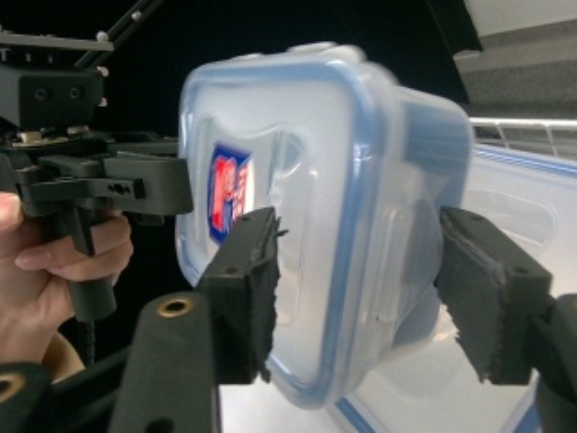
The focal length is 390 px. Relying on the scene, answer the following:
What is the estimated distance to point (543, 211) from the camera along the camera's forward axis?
0.432 feet

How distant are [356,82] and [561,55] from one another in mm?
1780

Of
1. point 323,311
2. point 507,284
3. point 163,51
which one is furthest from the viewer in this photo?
point 163,51

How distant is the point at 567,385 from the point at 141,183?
0.163 m

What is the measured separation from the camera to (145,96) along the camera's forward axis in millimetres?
1108

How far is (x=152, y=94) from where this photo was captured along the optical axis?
1.113m

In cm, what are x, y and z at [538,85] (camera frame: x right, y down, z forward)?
(95.8, -50.3, 141.4)

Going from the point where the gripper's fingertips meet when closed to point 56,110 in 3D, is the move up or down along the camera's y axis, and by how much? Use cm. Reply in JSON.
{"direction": "up", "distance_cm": 6.7}

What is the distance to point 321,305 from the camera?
89 mm

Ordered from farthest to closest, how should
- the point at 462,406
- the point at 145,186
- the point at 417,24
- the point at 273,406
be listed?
the point at 417,24
the point at 273,406
the point at 145,186
the point at 462,406

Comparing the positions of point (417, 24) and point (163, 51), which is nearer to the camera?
point (163, 51)

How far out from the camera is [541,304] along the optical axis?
64 mm

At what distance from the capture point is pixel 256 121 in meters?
0.118

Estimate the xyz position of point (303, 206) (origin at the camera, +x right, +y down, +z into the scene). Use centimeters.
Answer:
(0.4, -0.2, 9.4)

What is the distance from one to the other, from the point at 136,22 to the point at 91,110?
0.926m

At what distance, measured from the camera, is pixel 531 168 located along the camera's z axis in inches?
5.71

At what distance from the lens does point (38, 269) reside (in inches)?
9.30

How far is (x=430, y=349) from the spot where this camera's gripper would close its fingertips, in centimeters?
4.9

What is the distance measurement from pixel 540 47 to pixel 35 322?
1.853 metres

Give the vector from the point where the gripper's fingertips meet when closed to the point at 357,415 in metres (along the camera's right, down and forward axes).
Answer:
(0.005, 0.062, 0.022)

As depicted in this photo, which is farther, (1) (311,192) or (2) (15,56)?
(2) (15,56)

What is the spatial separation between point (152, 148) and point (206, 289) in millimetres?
183

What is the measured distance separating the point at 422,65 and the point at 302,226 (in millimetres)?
1549

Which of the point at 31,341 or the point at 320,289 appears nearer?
the point at 320,289

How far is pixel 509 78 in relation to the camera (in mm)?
1527

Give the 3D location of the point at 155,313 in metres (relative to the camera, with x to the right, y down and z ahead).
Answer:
(-0.021, 0.016, 0.066)

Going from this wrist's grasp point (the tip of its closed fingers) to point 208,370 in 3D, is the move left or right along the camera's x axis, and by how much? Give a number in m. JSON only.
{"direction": "left", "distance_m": 0.029}
